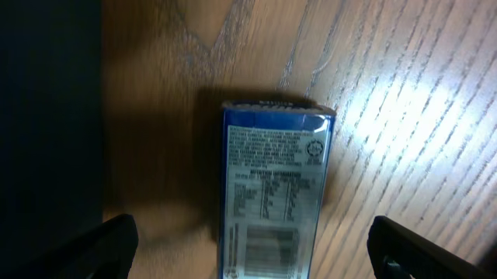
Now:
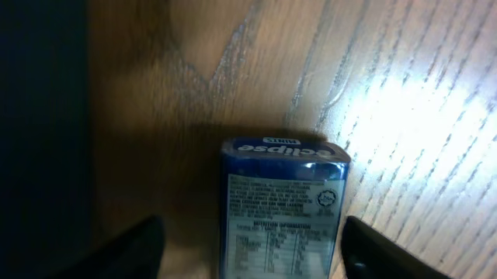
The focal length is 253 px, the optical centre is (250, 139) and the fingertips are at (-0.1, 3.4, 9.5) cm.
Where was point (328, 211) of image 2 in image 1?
[317, 160]
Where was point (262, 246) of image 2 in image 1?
[258, 193]
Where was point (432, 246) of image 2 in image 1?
[413, 204]
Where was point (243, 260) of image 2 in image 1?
[241, 207]
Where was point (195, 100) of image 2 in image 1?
[198, 66]
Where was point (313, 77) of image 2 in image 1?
[304, 45]
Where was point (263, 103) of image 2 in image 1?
[259, 69]
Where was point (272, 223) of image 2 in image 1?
[266, 172]
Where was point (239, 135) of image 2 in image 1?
[238, 98]
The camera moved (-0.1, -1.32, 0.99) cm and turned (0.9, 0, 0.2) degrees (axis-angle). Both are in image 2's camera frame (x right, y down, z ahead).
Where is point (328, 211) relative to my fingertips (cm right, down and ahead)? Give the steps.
Same point in image 1: (317, 160)
Lens distortion: small
With the camera's turn undone = (317, 160) rotated by (-0.9, 0, -0.2) degrees = (317, 164)
Disparity in y = 164 - 211 = -47 px
Pixels from centre = 164 - 139 = 25 px
Depth = (focal length * move down - pixels from centre * move ahead) / disparity = (253 * (-1.32) - 25 * 0.99) / (-47) = (-333.96 - 24.75) / (-47) = -358.71 / (-47) = 7.6 cm
Right of the camera = (x - centre x) * depth / focal length = (328 - 250) * 7.6 / 253 = 2.3 cm
Down from the camera = (y - centre y) * depth / focal length = (211 - 139) * 7.6 / 253 = 2.2 cm
From the fingertips = (right, down, depth) - fingertips = (2.3, 2.2, 7.6) - (-0.1, 3.4, 9.5) = (2.4, -1.2, -1.9) cm
If I closed now, would that point be between the fingertips? no
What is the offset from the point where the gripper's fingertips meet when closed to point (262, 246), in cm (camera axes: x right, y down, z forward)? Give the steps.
Same point in image 1: (258, 193)
Lens distortion: small
With the camera's turn undone = (258, 193) rotated by (-0.9, 0, -0.2) degrees = (258, 197)
Disparity in y = 197 - 246 = -49 px
Pixels from centre = 197 - 139 = 58 px
Depth = (focal length * move down - pixels from centre * move ahead) / disparity = (253 * (-1.32) - 58 * 0.99) / (-49) = (-333.96 - 57.42) / (-49) = -391.38 / (-49) = 8.0 cm
Right of the camera = (x - centre x) * depth / focal length = (262 - 250) * 8.0 / 253 = 0.4 cm
Down from the camera = (y - centre y) * depth / focal length = (246 - 139) * 8.0 / 253 = 3.4 cm
From the fingertips = (right, down, depth) - fingertips = (0.4, 3.4, 8.0) - (-0.1, 3.4, 9.5) = (0.5, 0.0, -1.5) cm
If I closed now, would that point be between the fingertips? yes
